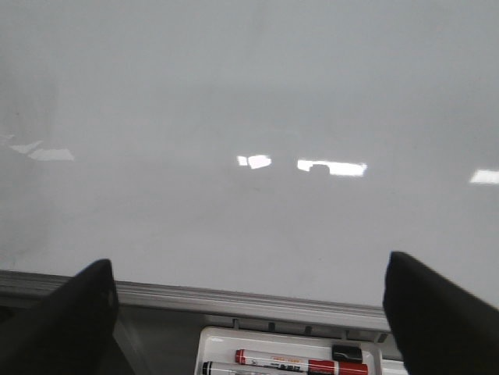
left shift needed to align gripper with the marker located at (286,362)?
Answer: No
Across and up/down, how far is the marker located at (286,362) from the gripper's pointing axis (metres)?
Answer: 0.039 right and 0.262 down
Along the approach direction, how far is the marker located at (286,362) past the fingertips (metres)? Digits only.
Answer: 0.222
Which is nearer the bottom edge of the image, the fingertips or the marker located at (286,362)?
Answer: The marker located at (286,362)
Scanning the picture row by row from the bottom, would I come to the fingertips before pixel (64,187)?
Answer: Yes
